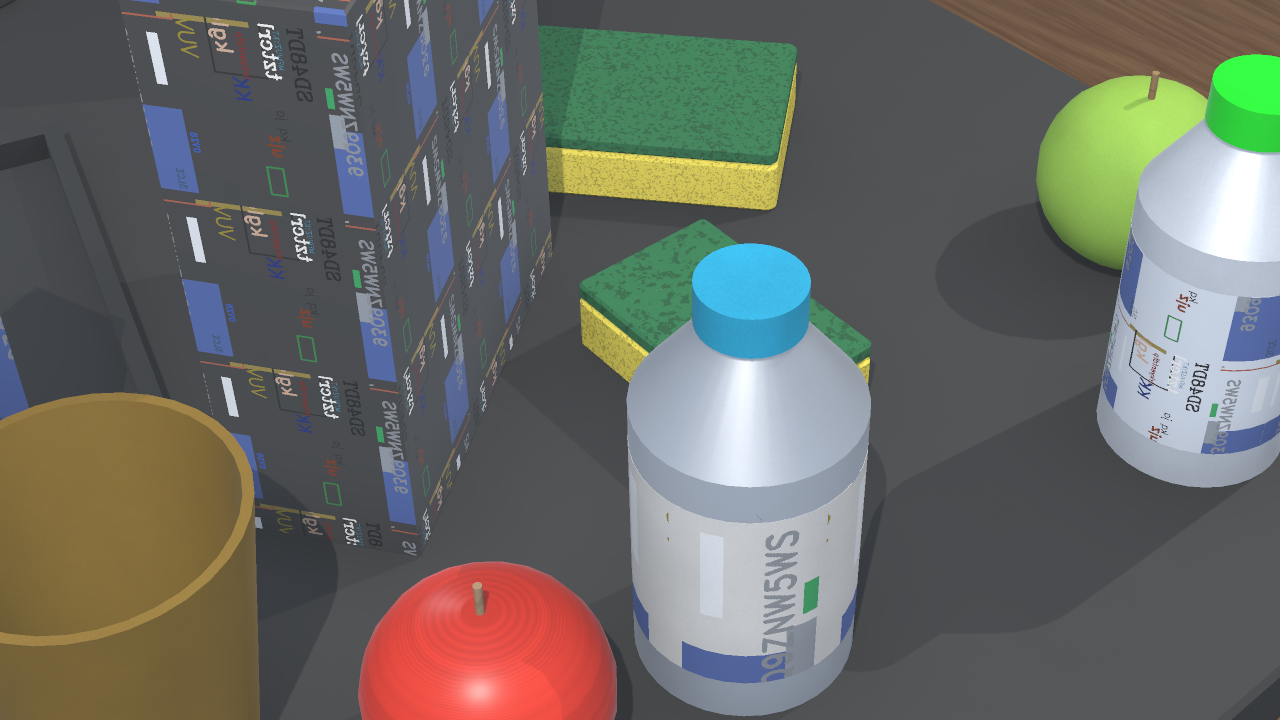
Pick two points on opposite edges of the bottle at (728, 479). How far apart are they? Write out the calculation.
Real size ≈ 6.3 cm
Edges: (629, 479), (865, 479)
Size in pixels = 865 - 629 = 236 px
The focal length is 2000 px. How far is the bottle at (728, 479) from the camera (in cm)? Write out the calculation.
Depth = focal length · real size / size in pixels = 2000 · 6.3 / 236 = 53.4 cm
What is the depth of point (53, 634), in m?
0.559
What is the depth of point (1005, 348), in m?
0.686
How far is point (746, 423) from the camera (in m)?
0.508
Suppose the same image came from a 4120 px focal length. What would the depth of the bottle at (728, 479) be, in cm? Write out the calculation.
Depth = focal length · real size / size in pixels = 4120 · 6.3 / 236 = 110.0 cm
